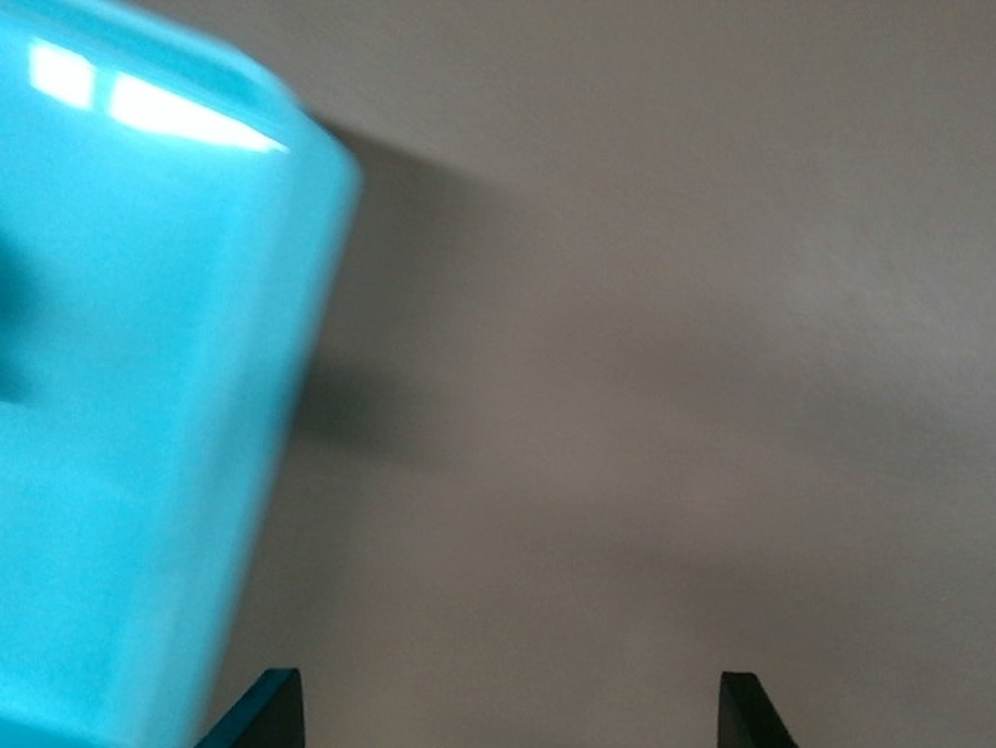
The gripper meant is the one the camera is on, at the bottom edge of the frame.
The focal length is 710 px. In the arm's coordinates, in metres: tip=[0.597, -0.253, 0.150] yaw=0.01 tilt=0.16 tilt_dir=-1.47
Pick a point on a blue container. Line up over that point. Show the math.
Blue container: at (157, 199)
Spot straight below the gripper: (525, 502)
Gap right in the picture: about -0.139 m
Gap up in the picture: about 0.128 m
Picture right, in the arm's axes = (cos(yaw), sin(yaw)) = (cos(0.01), sin(0.01)) = (1.000, 0.010)
Picture up, in the arm's axes = (-sin(yaw), cos(yaw)) = (-0.010, 1.000)
Move = gap right * picture right + gap up * picture up = -0.139 * (1.000, 0.010) + 0.128 * (-0.010, 1.000) = (-0.140, 0.127) m
New position = tip + move = (0.597, -0.253) + (-0.140, 0.127) = (0.457, -0.126) m
Length of the move = sqrt((-0.140)^2 + 0.127^2) = 0.189 m
Lined up before the move (within 0.02 m)? 0.189 >= 0.02, so no
